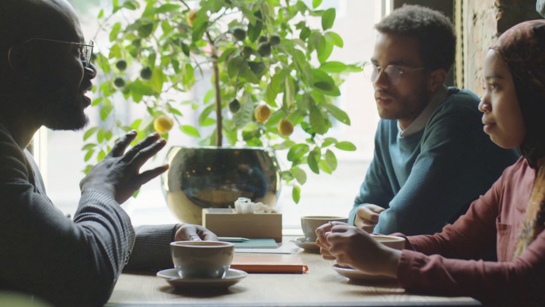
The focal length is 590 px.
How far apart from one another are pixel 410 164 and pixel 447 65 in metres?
0.36

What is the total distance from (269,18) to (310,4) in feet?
1.35

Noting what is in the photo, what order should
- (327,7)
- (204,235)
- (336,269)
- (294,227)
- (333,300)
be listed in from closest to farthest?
(333,300)
(336,269)
(204,235)
(327,7)
(294,227)

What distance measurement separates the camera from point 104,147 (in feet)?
6.80

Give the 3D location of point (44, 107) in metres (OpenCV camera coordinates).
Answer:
(-0.47, -0.09, 1.19)

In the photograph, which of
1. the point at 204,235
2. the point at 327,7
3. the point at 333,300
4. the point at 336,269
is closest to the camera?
the point at 333,300

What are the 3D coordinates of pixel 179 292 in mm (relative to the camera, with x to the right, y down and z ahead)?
(-156, 231, 986)

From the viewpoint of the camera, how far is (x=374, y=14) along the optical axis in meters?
2.35

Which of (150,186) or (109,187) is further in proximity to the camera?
(150,186)

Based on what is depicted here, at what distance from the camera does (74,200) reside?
2.29 m

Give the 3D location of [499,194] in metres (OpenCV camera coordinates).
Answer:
(0.51, 0.09, 1.34)

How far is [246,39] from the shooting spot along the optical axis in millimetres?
1988

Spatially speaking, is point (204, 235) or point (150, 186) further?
point (150, 186)

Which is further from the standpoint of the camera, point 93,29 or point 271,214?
point 93,29

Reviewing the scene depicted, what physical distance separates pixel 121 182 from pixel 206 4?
0.87 metres

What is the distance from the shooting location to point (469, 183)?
5.26 ft

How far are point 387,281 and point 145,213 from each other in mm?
1369

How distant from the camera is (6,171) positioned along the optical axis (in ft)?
3.11

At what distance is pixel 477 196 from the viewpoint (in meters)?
1.63

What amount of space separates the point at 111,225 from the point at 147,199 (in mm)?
1327

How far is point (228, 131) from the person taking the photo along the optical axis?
6.71 feet

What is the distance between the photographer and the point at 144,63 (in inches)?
78.2

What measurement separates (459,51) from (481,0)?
23 cm
